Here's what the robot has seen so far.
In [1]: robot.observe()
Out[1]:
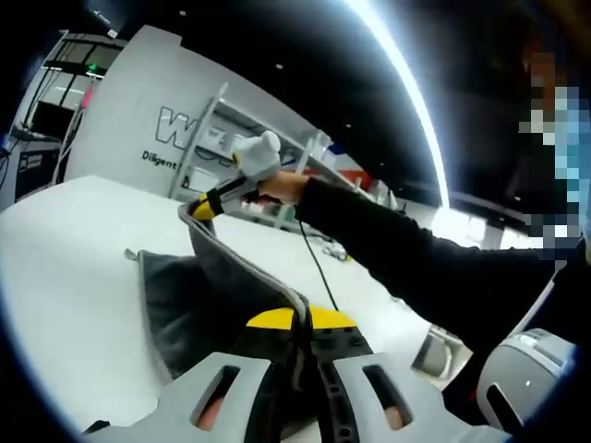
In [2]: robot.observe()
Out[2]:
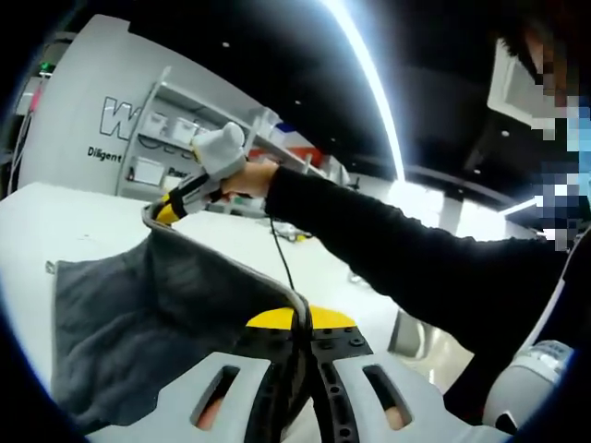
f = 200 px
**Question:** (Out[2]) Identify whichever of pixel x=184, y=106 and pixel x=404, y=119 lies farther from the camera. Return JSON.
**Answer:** {"result": "pixel x=404, y=119"}

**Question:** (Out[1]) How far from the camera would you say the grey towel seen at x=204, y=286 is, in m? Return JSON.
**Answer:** {"result_m": 0.30}

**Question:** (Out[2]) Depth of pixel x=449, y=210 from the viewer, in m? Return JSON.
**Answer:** {"result_m": 4.35}

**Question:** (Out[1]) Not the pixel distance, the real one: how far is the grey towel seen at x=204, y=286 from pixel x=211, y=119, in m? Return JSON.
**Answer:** {"result_m": 2.63}

